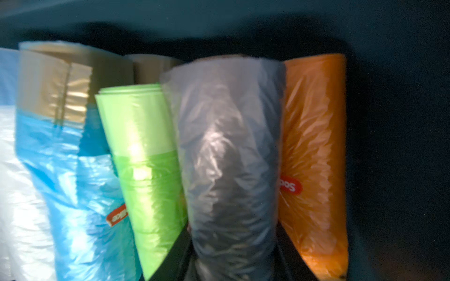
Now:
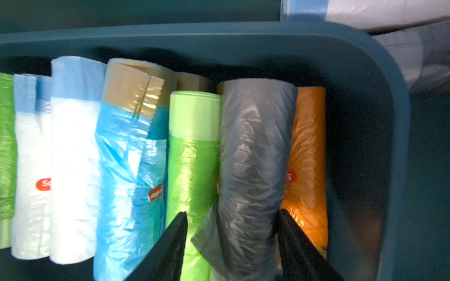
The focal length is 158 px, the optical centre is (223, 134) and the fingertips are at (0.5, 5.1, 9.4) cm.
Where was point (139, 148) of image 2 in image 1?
[70, 169]
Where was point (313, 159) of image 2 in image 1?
[326, 163]
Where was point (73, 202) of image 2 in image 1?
[25, 228]
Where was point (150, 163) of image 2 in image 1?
[97, 184]
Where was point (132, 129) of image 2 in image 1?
[56, 144]
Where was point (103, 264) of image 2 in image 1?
out of view
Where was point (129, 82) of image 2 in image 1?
[41, 76]
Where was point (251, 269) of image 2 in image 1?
out of view
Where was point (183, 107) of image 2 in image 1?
[117, 112]
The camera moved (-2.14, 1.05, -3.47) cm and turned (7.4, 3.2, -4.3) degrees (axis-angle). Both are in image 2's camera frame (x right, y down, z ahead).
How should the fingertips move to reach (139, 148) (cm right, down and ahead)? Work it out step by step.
Same point in image 1: (70, 169)
Lens distortion: small
Corrected for the turn = (70, 169) rotated by (-7.4, -3.2, 4.3) degrees = (43, 181)
Shift in x = 43 - 139 = -96 px
Pixels from centre = 43 - 223 = -180 px
Depth = (focal length * move right - pixels from centre * move ahead) / shift = (158 * (-2.14) - (-180) * (-3.47)) / (-96) = (-338.12 - 624.6) / (-96) = -962.72 / (-96) = 10.0 cm
Right of the camera = (x - centre x) * depth / focal length = (139 - 223) * 10.0 / 158 = -5.3 cm
Down from the camera = (y - centre y) * depth / focal length = (148 - 134) * 10.0 / 158 = 0.9 cm
From the fingertips = (right, down, depth) - fingertips = (-5.3, 0.9, 10.0) - (0.5, 5.1, 9.4) = (-5.8, -4.2, 0.6) cm
If I closed now, would that point be between the fingertips? no
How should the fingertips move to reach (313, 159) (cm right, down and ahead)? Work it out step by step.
Same point in image 1: (326, 163)
Lens distortion: small
Corrected for the turn = (326, 163) rotated by (-7.4, -3.2, 4.3) degrees = (314, 191)
Shift in y = 191 - 159 = 32 px
Pixels from centre = 191 - 134 = 57 px
Depth = (focal length * move down - pixels from centre * move ahead) / shift = (158 * 1.05 - 57 * (-3.47)) / 32 = (165.9 - (-197.79)) / 32 = 363.69 / 32 = 11.4 cm
Right of the camera = (x - centre x) * depth / focal length = (313 - 223) * 11.4 / 158 = 6.5 cm
Down from the camera = (y - centre y) * depth / focal length = (159 - 134) * 11.4 / 158 = 1.8 cm
From the fingertips = (right, down, depth) - fingertips = (6.5, 1.8, 11.4) - (0.5, 5.1, 9.4) = (6.0, -3.3, 2.0) cm
If I closed now, would that point be between the fingertips? no
